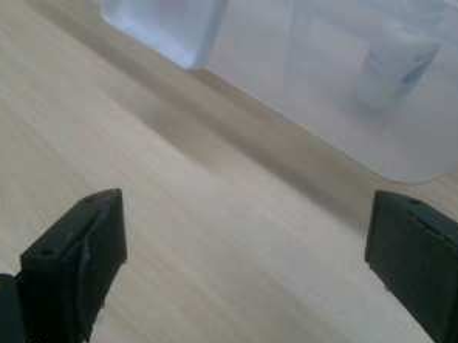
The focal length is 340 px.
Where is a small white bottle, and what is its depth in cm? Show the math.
Location: (403, 50)
Edge pixels: (376, 38), (428, 65)
Apparent size = √((428 − 376)² + (65 − 38)²) = 59 px
Actual size ≈ 2.9 cm
Distance = focal length × actual size / apparent size = 340 × 2.9 / 59 = 16.7 cm
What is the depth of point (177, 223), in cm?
18.2
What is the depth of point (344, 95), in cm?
20.8
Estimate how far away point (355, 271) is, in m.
0.164
